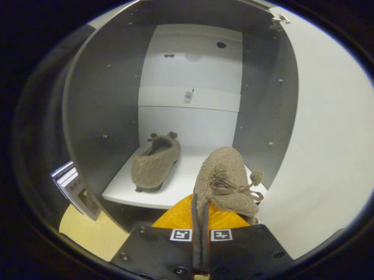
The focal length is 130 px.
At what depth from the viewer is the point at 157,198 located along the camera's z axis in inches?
7.80

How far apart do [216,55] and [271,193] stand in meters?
0.504

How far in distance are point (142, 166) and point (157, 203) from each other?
76 millimetres

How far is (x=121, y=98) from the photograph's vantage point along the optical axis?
27.3 centimetres

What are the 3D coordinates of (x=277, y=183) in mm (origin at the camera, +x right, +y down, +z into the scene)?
(169, 94, 185)

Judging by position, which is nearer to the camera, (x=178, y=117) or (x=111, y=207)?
(x=111, y=207)

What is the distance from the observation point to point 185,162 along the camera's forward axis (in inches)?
13.65

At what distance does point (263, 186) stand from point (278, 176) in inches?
2.37

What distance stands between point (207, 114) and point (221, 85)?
0.131 metres

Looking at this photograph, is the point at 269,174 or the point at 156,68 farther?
the point at 156,68

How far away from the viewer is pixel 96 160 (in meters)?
0.189

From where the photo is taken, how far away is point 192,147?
44.9 cm

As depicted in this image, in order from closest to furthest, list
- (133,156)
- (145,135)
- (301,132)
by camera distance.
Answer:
1. (301,132)
2. (133,156)
3. (145,135)

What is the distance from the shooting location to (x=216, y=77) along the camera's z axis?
1.248ft

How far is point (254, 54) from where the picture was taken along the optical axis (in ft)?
0.865

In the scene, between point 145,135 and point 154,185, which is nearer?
point 154,185

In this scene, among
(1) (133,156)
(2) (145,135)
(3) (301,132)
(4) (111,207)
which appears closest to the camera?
(3) (301,132)

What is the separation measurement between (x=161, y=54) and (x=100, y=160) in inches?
16.46

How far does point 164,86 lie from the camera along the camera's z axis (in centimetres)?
39.0

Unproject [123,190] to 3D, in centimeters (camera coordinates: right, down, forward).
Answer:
(-12.3, 10.8, 20.3)

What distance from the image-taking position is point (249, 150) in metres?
0.324

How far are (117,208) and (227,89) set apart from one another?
52.2 centimetres

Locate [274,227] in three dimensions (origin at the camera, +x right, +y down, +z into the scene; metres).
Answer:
(0.170, 0.205, 0.149)
